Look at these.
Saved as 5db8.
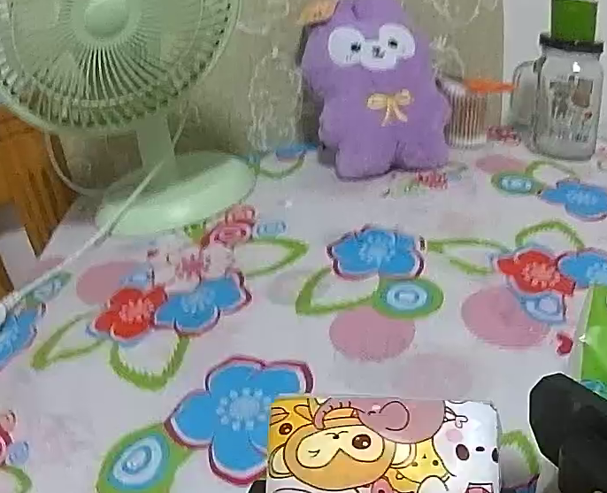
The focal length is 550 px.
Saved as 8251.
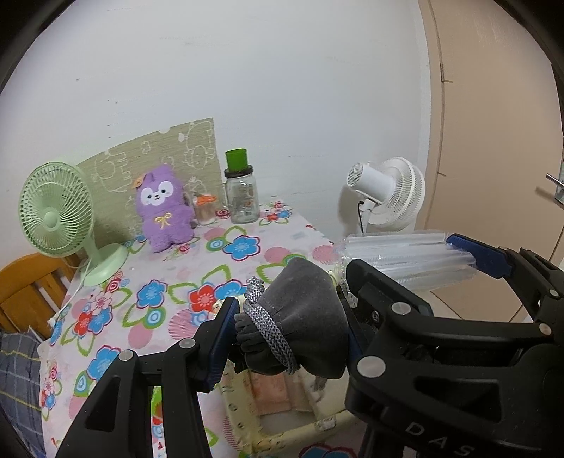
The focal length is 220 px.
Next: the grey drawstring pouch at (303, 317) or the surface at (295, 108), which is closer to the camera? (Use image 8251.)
the grey drawstring pouch at (303, 317)
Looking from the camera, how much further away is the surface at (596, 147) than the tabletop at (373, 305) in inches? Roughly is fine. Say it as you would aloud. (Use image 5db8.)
nine inches
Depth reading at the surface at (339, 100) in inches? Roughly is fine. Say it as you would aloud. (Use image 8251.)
twenty-four inches
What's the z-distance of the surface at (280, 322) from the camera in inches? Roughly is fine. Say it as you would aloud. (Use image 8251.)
three inches
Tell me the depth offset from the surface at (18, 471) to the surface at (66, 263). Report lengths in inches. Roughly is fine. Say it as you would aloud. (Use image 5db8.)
eight inches
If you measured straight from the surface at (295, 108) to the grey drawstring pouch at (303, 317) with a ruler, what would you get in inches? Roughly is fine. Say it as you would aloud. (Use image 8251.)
twenty-seven inches
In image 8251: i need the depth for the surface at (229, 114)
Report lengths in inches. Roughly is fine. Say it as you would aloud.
twenty inches
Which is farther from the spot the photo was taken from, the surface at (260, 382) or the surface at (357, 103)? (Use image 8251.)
the surface at (357, 103)
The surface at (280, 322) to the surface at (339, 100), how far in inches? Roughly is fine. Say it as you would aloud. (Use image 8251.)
thirty-one inches
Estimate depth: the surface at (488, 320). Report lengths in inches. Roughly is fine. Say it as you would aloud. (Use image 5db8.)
thirteen inches
